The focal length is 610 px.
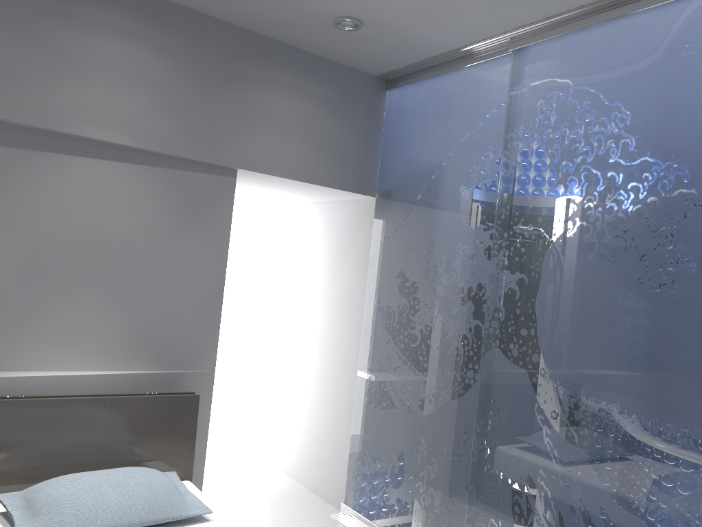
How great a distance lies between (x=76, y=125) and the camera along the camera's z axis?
279 centimetres

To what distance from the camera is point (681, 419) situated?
2.17 metres

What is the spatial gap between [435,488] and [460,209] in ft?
4.80

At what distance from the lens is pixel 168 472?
2812mm

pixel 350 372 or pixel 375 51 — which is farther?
pixel 350 372

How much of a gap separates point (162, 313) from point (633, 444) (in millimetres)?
2230

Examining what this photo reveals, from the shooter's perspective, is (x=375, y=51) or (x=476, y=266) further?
(x=375, y=51)

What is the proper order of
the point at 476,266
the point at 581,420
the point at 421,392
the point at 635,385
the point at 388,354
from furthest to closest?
1. the point at 388,354
2. the point at 421,392
3. the point at 476,266
4. the point at 581,420
5. the point at 635,385

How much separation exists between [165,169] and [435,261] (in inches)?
59.1

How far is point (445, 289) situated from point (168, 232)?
4.83ft

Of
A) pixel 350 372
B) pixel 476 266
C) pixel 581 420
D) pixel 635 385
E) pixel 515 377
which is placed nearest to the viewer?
pixel 635 385

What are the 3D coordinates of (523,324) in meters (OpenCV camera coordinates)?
(0.79, 0.28, 2.78)

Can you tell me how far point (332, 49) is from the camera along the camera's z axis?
3.44 m

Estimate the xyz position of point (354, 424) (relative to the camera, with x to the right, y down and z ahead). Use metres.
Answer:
(0.02, 1.00, 3.79)

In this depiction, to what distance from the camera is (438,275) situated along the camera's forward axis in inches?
130

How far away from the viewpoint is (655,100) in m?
2.37

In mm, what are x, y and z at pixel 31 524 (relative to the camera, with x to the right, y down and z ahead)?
(-1139, 929, 2165)

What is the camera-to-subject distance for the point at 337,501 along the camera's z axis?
3884mm

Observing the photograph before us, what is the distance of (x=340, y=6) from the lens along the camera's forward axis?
9.44 ft

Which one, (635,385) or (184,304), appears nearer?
(635,385)

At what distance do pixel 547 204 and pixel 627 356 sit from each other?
2.48 ft

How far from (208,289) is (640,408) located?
2.12 metres

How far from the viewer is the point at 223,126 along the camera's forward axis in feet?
10.6
